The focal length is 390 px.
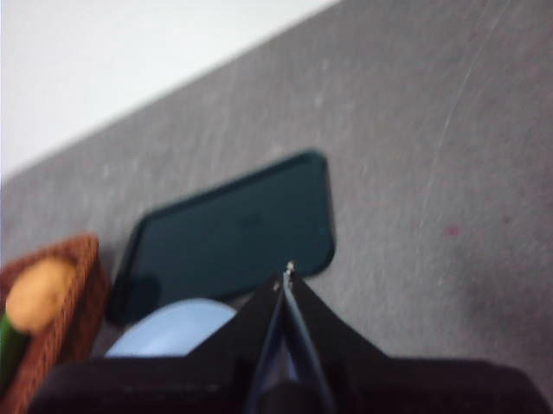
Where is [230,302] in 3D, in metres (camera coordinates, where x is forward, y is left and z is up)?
(0.365, 0.043, -0.090)

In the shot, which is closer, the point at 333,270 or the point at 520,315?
the point at 520,315

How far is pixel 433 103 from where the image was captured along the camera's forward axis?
39.5 cm

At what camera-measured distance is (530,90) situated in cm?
34.4

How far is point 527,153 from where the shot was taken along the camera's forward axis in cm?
30.9

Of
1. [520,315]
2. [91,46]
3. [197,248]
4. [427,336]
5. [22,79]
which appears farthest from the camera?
[22,79]

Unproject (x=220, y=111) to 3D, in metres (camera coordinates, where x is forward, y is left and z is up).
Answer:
(0.620, 0.089, 0.151)

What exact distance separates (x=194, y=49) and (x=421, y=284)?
63.1 cm

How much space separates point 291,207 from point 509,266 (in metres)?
0.200

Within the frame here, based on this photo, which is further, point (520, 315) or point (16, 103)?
point (16, 103)

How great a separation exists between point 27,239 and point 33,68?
342mm

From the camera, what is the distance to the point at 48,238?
64.5 cm

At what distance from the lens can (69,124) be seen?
870 millimetres

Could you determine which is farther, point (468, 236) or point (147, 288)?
point (147, 288)

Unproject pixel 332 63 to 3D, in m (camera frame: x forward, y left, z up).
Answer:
(0.541, -0.078, 0.200)

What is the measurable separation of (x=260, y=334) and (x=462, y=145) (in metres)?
0.318

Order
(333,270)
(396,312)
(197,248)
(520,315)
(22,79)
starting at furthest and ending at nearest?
(22,79)
(197,248)
(333,270)
(396,312)
(520,315)

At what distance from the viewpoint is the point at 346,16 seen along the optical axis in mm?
609

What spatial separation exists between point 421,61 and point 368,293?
11.35 inches

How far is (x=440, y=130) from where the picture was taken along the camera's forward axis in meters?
0.369

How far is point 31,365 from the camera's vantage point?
44.0 centimetres

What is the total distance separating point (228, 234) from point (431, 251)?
207 millimetres

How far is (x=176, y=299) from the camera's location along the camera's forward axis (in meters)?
0.395
